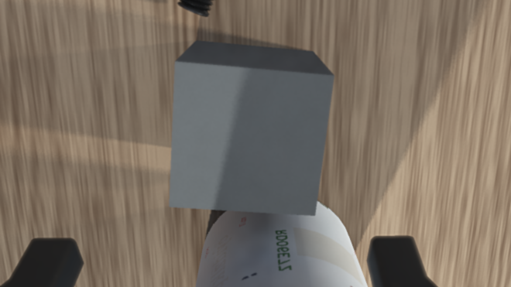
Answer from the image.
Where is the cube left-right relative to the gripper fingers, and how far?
0.4 centimetres to the right
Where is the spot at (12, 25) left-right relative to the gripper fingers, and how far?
8.6 centimetres to the left
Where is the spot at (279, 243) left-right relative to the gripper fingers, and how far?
1.3 centimetres to the right
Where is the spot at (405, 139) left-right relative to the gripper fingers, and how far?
6.8 centimetres to the right
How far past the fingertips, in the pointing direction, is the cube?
3.7 centimetres
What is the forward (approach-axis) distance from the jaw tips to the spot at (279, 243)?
2.9 centimetres
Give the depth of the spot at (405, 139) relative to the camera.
18.1 centimetres
